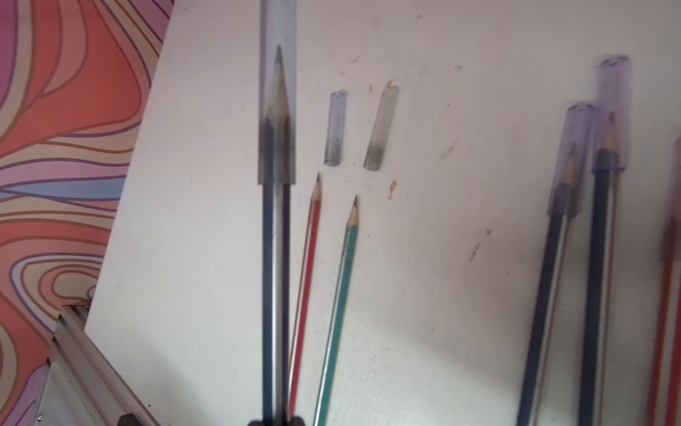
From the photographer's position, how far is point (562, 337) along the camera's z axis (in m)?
0.168

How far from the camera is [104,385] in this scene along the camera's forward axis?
0.324m

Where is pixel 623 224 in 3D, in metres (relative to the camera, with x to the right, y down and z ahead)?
(0.117, 0.006, 0.169)

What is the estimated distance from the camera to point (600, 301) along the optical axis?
0.539ft

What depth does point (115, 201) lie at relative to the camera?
1.457 feet

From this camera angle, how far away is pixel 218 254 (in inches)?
11.07

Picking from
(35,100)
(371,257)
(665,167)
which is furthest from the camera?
(35,100)

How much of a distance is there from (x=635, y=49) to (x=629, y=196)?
2.44 inches

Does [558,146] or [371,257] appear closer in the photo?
[558,146]

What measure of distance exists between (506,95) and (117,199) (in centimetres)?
47.1

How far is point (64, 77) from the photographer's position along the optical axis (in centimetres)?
37.2

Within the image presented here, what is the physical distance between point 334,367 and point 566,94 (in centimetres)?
18.0

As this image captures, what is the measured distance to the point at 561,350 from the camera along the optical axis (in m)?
0.168

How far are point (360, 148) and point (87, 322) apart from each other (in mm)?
380

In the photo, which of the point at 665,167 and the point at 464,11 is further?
the point at 464,11

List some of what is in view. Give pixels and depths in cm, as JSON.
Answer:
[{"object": "dark pencil", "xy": [275, 281], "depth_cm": 8.9}]

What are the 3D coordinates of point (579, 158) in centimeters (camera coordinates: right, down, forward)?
(10.6, -2.2, 18.2)

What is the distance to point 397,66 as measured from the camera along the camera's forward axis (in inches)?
9.37
